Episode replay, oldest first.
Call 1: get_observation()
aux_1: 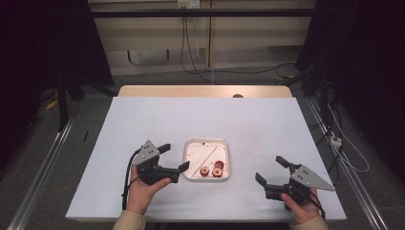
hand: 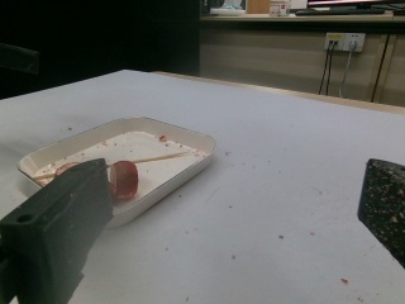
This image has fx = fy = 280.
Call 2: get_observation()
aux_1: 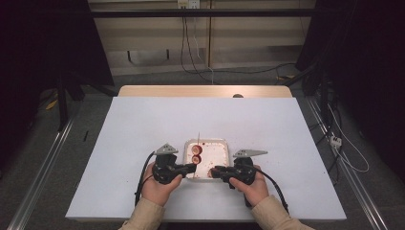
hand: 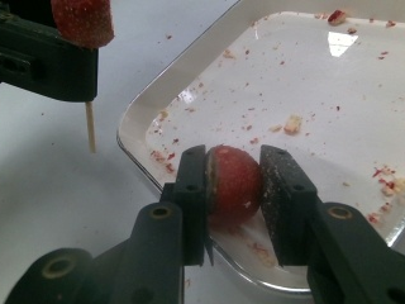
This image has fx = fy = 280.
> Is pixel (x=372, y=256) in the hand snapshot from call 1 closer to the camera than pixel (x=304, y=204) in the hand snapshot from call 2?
Nope.
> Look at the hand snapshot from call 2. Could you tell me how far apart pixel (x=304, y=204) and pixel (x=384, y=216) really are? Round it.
0.04 m.
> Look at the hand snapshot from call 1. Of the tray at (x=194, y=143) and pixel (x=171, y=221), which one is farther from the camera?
The tray at (x=194, y=143).
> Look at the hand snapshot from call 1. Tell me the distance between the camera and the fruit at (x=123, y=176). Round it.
0.21 m.
